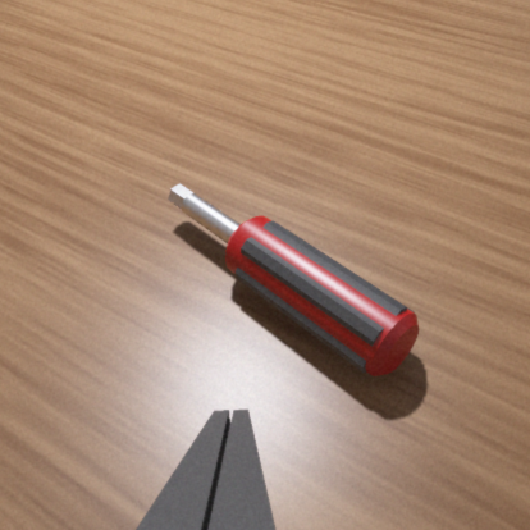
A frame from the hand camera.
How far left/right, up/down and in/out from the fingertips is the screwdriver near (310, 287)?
Right 2.1 cm / up 1.3 cm / forward 9.4 cm
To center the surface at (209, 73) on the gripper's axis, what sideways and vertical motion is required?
Left 3.0 cm / up 11.7 cm
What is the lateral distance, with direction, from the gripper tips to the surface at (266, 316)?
Right 0.6 cm
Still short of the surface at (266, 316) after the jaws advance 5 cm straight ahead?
Yes
